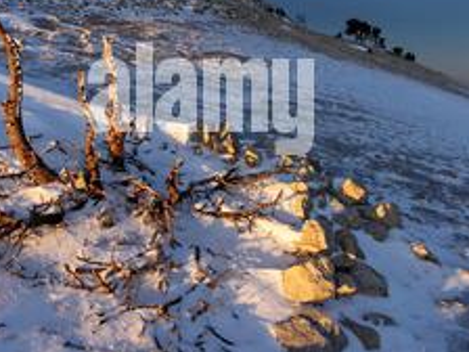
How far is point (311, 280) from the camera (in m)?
3.734
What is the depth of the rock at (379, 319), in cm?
376.0
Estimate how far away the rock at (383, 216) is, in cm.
514.5
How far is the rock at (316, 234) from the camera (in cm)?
412.1
